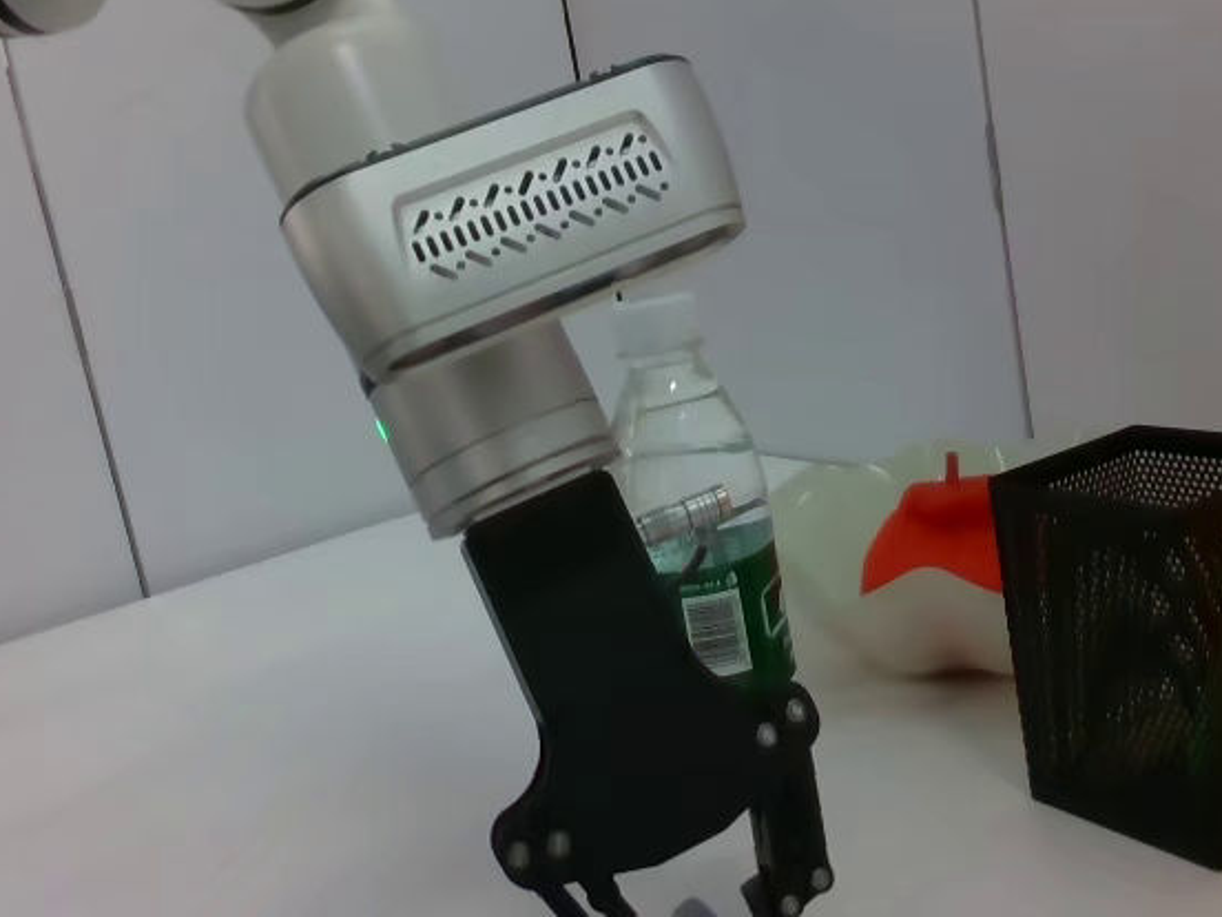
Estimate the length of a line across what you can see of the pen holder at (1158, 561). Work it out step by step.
Real size ≈ 13.3 cm
Opposite edges: (1155, 428), (1155, 845)
Size in pixels = 845 - 428 = 417 px
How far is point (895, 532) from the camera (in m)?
0.561
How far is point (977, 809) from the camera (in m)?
0.442
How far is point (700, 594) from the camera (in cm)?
47.9
